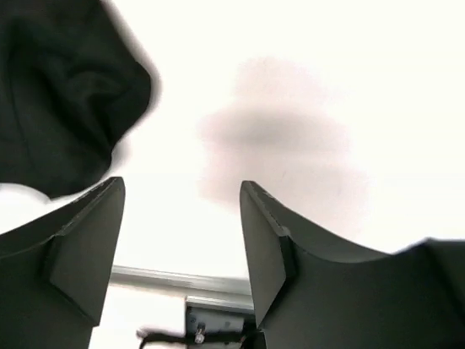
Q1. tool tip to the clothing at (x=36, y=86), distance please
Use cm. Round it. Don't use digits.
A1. nineteen centimetres

